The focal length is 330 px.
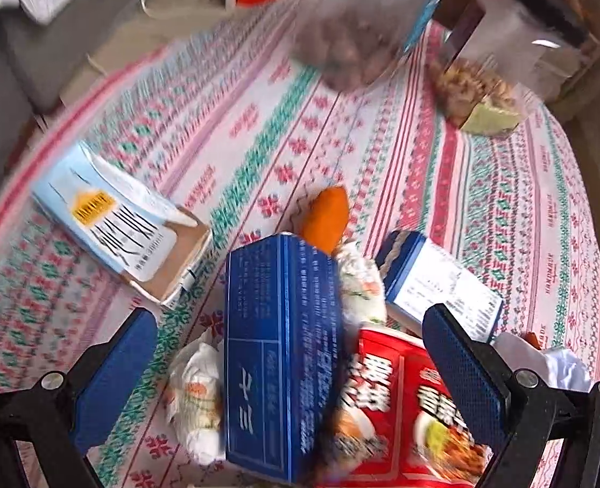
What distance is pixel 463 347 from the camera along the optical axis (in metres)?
0.083

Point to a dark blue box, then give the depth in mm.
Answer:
[281,358], 137 mm

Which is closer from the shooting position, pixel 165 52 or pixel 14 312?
pixel 14 312

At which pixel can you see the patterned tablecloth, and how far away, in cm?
(485, 186), 27.2 cm

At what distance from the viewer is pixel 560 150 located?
12.41 inches

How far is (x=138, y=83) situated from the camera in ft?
0.797

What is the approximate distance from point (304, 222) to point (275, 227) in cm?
2.2

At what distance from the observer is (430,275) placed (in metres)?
0.209

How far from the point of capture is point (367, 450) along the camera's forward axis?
121 mm

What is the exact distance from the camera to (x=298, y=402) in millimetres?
131

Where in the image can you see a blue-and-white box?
[442, 283]

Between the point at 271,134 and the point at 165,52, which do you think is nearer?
the point at 271,134

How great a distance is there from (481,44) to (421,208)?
167 millimetres

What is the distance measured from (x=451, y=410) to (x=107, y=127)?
0.296m

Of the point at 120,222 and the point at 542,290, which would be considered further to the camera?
the point at 542,290

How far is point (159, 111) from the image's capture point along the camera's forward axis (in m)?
0.234

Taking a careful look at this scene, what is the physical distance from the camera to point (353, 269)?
0.191 meters

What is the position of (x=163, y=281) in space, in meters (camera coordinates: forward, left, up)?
(0.161, 0.071, -0.020)

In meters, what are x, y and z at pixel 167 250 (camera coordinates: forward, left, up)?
(0.169, 0.072, -0.004)

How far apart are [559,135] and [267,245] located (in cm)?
43.6

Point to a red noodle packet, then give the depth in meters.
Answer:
[410, 417], 0.130 meters

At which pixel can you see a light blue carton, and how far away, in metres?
[119, 218], 0.169 metres
